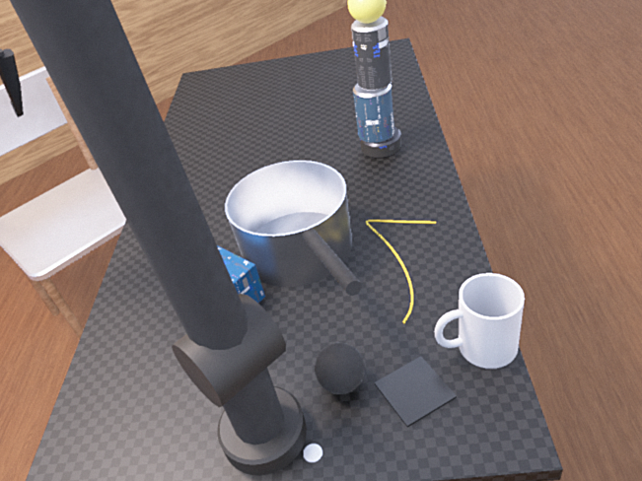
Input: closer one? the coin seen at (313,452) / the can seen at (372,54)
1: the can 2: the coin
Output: 2
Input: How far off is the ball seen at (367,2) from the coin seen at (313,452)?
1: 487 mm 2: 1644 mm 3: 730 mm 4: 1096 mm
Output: 3
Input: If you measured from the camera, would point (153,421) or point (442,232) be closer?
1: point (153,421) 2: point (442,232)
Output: 1
